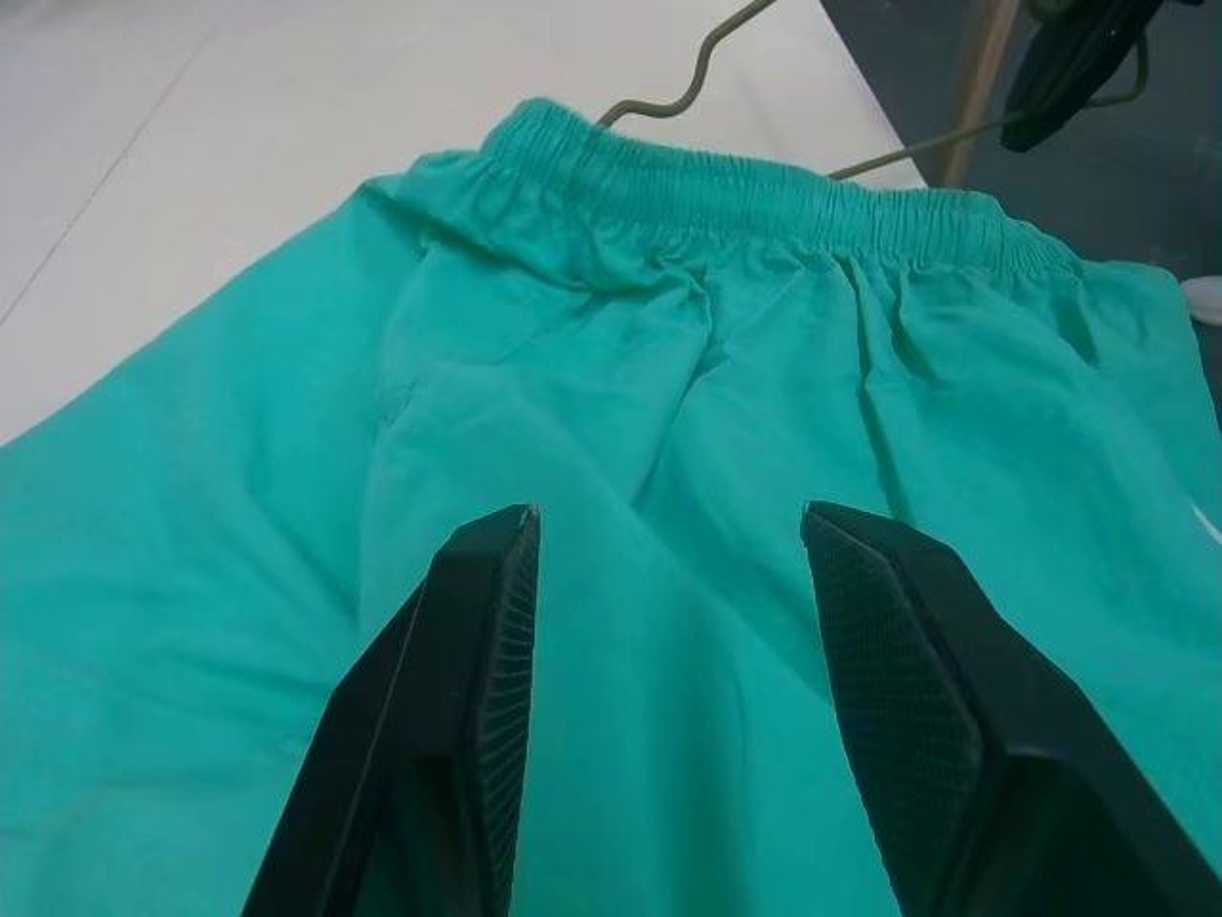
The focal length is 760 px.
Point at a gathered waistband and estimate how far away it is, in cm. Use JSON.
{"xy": [659, 190], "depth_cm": 24.5}
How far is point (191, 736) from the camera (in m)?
0.161
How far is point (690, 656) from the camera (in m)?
0.160
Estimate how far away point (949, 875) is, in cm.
6.5
